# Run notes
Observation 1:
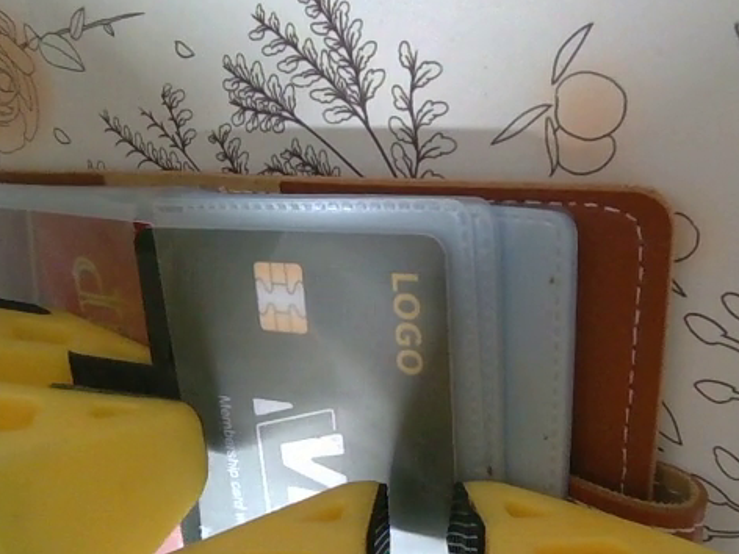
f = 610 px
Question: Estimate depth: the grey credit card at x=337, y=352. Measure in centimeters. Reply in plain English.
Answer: 9.1 centimetres or so.

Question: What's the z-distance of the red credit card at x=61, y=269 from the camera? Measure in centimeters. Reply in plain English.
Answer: Depth: 12.4 centimetres.

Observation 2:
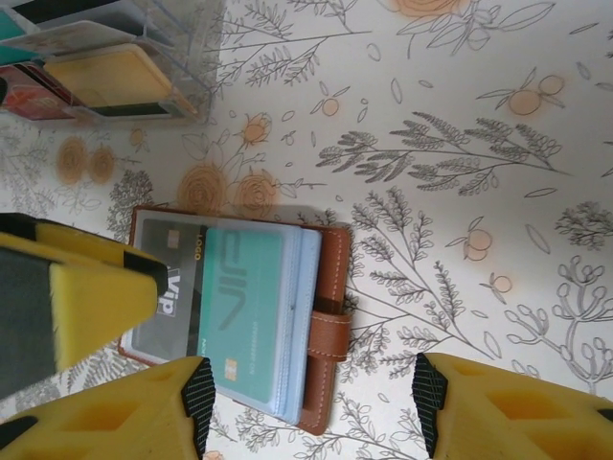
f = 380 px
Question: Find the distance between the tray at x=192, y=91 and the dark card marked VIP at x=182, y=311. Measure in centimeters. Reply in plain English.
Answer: 13.2 centimetres

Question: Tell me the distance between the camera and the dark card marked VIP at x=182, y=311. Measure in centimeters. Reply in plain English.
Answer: Depth: 22.4 centimetres.

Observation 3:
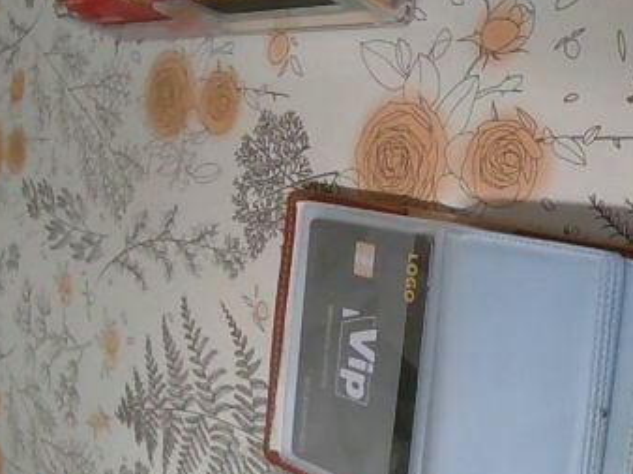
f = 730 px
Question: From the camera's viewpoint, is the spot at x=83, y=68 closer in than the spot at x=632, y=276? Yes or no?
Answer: No

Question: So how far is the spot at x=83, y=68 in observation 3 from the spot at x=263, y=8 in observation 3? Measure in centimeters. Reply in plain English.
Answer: It's about 17.6 centimetres.

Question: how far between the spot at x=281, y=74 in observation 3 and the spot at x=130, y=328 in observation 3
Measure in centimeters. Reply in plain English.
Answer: Looks like 15.9 centimetres.

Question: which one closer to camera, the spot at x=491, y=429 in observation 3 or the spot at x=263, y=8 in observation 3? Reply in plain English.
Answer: The spot at x=491, y=429 in observation 3 is nearer.

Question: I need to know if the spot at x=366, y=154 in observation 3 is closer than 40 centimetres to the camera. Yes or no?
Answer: Yes

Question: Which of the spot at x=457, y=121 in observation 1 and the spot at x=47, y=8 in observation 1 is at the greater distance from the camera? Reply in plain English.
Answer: Probably the spot at x=47, y=8 in observation 1.

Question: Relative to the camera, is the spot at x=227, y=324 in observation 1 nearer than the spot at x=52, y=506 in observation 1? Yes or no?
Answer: No

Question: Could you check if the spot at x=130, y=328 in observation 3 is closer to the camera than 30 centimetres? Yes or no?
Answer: No

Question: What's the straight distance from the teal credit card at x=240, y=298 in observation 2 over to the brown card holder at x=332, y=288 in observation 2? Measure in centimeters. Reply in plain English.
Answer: roughly 5.5 centimetres

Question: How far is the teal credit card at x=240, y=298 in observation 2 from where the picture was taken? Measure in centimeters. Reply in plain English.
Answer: Close to 20.4 centimetres.

